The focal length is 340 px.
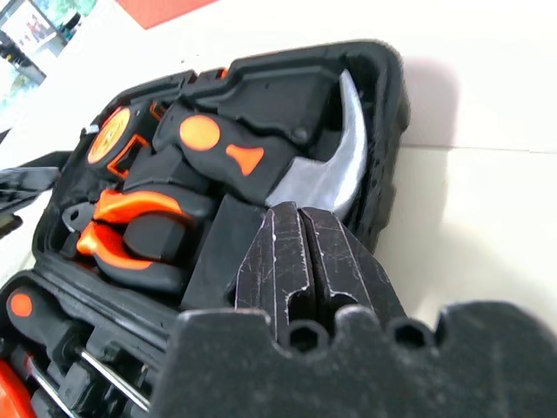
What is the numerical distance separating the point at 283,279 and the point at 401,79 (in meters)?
0.11

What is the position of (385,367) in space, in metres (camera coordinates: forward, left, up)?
(0.043, -0.014, -0.020)

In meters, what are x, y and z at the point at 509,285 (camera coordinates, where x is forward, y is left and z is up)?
(0.106, -0.073, -0.024)

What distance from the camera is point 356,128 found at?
13.3cm

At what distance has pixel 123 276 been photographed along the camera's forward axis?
0.548ft

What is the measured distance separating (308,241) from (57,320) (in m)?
0.18

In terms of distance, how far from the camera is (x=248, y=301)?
0.06 meters

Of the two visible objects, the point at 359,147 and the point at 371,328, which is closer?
the point at 371,328

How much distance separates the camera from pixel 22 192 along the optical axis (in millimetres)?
224

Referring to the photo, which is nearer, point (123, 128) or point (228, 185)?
point (228, 185)

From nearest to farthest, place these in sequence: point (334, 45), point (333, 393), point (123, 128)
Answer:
1. point (333, 393)
2. point (334, 45)
3. point (123, 128)

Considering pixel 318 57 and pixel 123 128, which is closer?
pixel 318 57

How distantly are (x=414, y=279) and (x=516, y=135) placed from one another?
6.6 centimetres

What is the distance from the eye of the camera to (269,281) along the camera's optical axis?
0.207 feet

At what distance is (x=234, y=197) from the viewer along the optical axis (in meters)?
0.16

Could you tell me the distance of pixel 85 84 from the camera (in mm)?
444

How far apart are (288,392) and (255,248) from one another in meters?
0.04

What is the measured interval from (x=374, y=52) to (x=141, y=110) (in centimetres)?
15.9

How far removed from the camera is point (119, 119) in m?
0.24

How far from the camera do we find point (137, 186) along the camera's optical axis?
0.655 ft

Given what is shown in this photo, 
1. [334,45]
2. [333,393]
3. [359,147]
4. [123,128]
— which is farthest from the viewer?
[123,128]

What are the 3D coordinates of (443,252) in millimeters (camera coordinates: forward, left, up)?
(120, -59, -16)

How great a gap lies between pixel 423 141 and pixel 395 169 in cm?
1.6
